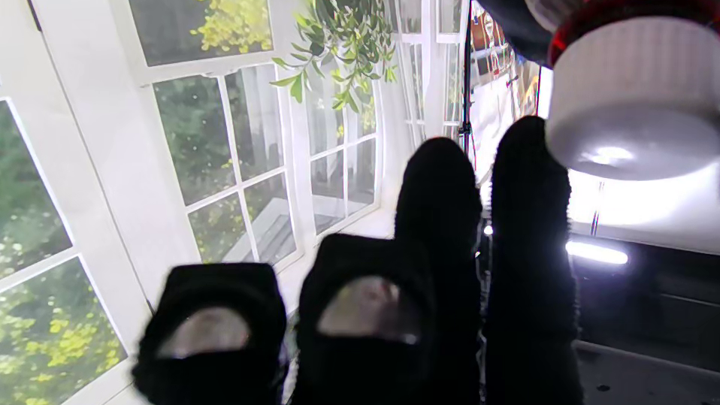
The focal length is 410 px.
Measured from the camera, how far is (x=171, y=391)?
68mm

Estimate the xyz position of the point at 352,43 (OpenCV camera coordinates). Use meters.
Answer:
(-0.013, -0.301, 0.788)

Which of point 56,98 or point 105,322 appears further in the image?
point 105,322

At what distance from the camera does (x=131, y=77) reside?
1.550ft

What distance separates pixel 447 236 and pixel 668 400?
2.488 meters

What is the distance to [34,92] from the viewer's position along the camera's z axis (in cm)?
40.8

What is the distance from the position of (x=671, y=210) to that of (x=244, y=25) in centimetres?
264.3

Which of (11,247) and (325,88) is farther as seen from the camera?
(325,88)

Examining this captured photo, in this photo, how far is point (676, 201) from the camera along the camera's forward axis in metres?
2.257

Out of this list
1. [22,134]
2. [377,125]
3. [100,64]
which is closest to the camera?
[22,134]

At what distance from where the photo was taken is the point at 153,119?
504mm

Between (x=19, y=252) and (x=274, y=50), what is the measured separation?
1.303ft

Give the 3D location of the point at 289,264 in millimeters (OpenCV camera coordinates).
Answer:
(-130, 117, 787)

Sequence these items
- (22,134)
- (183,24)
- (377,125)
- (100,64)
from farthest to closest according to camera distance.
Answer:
(377,125), (183,24), (100,64), (22,134)

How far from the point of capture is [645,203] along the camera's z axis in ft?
7.720

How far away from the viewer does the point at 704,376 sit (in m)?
1.956

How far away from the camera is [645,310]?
2249mm

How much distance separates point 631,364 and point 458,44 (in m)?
1.987

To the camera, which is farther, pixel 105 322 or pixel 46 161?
pixel 105 322

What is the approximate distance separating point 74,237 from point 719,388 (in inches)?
106.68

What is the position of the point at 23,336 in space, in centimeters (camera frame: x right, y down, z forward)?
(-35.2, 14.2, 45.5)

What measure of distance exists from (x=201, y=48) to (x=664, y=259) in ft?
8.960

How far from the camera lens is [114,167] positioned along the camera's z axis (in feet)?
1.588
